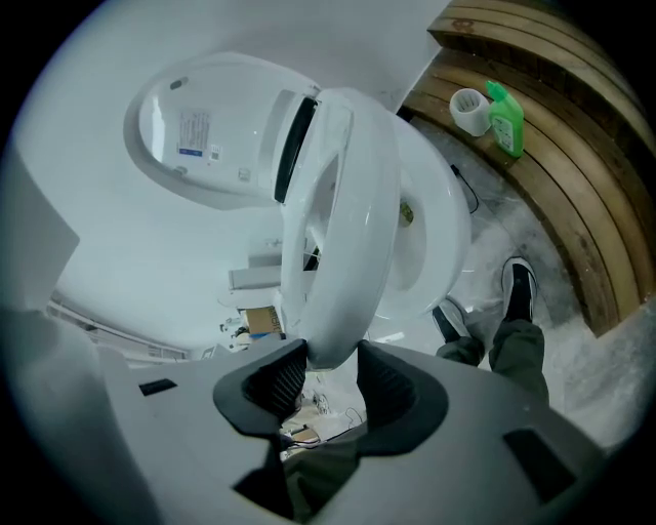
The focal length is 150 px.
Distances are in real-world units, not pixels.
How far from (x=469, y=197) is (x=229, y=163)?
0.809m

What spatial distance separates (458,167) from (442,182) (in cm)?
44.1

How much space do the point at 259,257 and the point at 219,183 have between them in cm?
66.3

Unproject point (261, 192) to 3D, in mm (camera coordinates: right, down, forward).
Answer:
(-247, -255, 491)

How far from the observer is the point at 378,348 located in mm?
90

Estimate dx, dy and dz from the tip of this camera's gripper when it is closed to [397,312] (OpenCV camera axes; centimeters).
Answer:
(13.1, 3.7, 16.7)

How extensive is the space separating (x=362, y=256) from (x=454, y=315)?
0.586 m

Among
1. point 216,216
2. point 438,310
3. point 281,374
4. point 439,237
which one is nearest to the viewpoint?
point 281,374

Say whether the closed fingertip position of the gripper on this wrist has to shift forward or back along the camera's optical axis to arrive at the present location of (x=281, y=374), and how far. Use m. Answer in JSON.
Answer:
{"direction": "back", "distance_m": 0.032}

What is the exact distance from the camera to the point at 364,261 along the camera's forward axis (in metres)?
0.087

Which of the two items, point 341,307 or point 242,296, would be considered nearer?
point 341,307

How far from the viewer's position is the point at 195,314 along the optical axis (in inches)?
53.95

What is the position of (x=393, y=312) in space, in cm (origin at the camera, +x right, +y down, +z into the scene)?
(11.9, 9.3, 28.3)

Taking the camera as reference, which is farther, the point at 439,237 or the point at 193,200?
the point at 193,200

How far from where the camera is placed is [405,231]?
472 millimetres

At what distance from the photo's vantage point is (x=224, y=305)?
1021mm

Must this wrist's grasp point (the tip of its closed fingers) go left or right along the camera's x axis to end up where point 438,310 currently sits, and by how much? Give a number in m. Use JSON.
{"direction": "right", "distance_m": 0.407}

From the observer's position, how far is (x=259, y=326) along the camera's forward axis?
3.953 feet

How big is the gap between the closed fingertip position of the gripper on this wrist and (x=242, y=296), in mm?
1086

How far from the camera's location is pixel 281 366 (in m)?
0.075

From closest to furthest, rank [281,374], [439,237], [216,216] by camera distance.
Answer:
[281,374], [439,237], [216,216]

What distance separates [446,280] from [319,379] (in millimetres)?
2091

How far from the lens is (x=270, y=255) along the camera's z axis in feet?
3.459

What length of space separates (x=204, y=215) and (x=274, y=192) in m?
0.444

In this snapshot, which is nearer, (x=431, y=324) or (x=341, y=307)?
(x=341, y=307)

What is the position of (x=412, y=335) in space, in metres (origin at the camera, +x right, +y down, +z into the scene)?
(0.379, 0.335, 0.642)

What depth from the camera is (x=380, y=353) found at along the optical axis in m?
0.083
